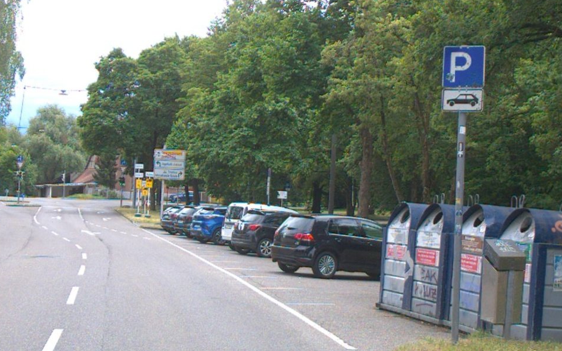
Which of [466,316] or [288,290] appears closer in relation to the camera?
[466,316]

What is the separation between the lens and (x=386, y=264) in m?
15.4

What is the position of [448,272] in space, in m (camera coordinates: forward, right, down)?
(13.45, 2.33, 1.29)

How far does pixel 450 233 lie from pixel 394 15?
57.2ft

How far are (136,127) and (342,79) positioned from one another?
1801 inches

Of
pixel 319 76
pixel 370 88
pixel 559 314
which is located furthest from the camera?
pixel 319 76

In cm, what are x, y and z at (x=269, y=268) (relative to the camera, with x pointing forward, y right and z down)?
(2448, -29, 229)

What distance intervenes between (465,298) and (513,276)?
2.75m

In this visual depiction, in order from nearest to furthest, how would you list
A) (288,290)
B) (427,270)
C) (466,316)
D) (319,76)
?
(466,316)
(427,270)
(288,290)
(319,76)

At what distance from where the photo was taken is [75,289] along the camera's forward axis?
17.5 m

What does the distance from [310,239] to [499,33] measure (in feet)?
22.9

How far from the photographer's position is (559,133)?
19.7 m

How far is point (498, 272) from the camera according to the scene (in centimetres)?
1040

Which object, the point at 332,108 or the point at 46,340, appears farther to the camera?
the point at 332,108

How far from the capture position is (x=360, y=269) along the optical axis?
74.4ft

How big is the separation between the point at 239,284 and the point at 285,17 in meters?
19.5

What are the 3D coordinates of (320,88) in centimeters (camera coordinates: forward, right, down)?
(3485, 140, -300)

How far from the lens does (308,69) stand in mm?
33808

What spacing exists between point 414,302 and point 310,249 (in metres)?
7.86

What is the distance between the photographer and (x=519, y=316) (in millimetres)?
10416

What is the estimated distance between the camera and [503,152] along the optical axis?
37.7 m

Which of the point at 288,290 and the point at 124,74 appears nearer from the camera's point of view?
the point at 288,290

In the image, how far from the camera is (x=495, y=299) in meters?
10.4
